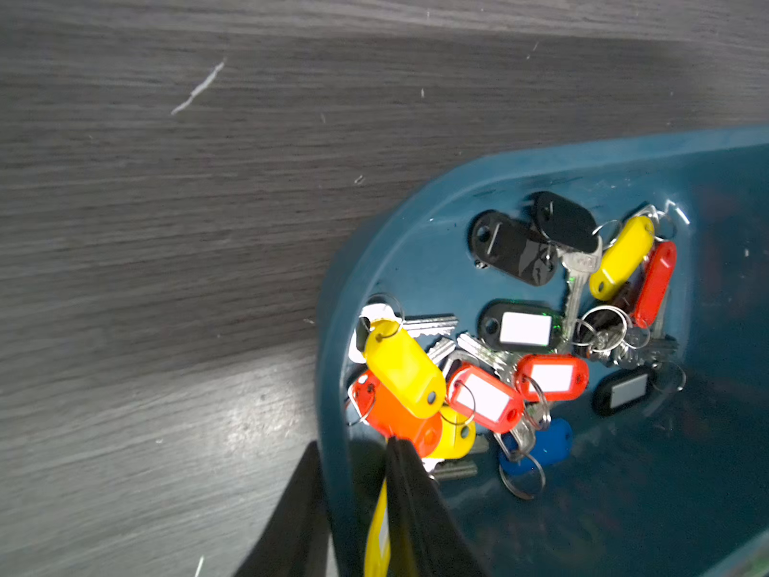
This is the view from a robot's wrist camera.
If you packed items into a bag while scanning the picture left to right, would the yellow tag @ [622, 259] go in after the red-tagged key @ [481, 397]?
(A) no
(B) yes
(B) yes
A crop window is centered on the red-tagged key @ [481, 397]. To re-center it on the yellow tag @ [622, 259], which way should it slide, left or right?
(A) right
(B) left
(A) right
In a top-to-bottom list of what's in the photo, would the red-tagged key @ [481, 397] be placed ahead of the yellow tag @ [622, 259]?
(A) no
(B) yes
(A) no
